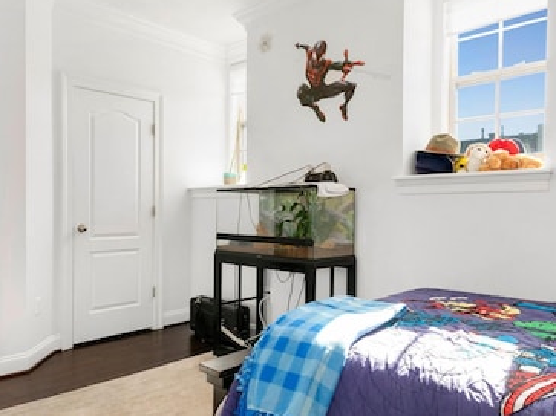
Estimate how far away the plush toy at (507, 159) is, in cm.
249.8
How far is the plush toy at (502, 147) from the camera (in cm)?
263.5
